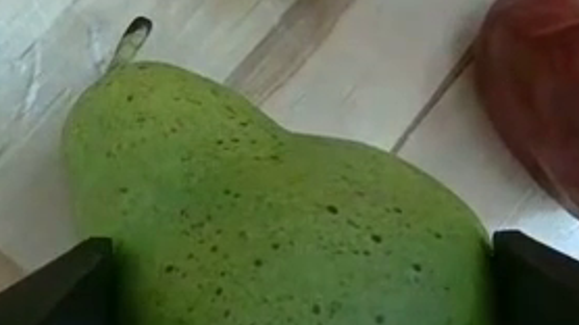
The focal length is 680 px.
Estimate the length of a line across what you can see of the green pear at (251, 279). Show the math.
True size ≈ 5.4 cm
Edge pixels: (122, 291), (485, 259)
Size in pixels = √((485 - 122)² + (291 - 259)²) = 364 px
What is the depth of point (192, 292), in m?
0.092
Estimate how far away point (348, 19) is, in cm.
16.8
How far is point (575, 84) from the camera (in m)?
0.144
